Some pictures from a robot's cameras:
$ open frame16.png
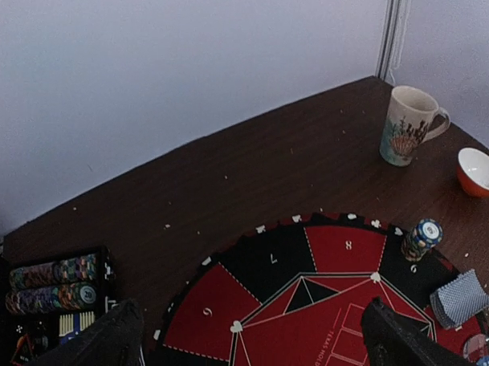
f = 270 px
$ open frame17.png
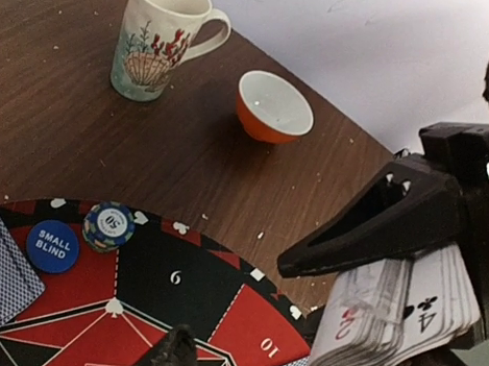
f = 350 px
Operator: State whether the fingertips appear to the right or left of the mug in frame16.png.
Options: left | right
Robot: left
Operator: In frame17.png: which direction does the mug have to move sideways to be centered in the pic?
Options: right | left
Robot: right
